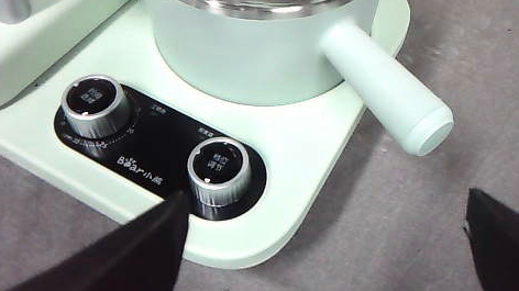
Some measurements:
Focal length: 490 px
Am I to the right of the dials at pixel x=221, y=172, meaning I should slide left?
yes
How far back from the lens is the dials at pixel x=221, y=172 (inches)?
I'd say 10.4 inches.
